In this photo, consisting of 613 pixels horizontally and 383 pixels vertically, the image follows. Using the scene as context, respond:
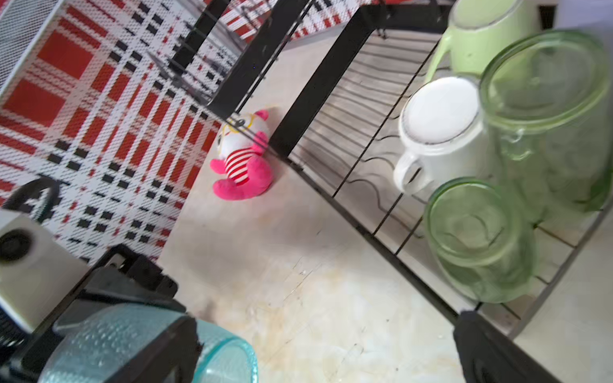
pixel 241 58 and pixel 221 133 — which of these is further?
pixel 221 133

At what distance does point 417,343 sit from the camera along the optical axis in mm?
281

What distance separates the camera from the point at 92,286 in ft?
0.718

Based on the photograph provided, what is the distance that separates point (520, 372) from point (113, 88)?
859 mm

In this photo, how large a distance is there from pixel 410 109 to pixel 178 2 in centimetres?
77.9

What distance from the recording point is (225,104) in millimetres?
206

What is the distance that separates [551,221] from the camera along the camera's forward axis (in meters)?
0.224

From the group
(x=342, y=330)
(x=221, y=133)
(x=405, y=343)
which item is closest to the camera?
(x=405, y=343)

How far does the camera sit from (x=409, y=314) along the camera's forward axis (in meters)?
0.296

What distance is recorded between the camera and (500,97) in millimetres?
159

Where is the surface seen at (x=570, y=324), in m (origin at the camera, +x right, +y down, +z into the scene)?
(0.222, 0.104, 0.212)

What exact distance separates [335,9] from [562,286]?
636 mm

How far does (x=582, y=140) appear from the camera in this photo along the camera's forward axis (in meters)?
0.150

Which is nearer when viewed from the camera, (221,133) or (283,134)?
(283,134)

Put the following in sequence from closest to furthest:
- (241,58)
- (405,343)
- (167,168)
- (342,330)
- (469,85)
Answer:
(241,58), (469,85), (405,343), (342,330), (167,168)

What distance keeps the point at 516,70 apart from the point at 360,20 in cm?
38.1

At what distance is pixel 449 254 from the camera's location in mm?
192

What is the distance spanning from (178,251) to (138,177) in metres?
0.225

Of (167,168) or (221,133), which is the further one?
(167,168)

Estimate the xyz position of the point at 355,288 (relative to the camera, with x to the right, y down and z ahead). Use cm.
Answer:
(6.5, 11.7, 35.0)

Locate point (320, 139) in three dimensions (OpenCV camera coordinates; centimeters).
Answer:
(2.7, -8.8, 48.4)

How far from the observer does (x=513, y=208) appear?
17.5cm

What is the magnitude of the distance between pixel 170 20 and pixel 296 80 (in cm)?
41.2
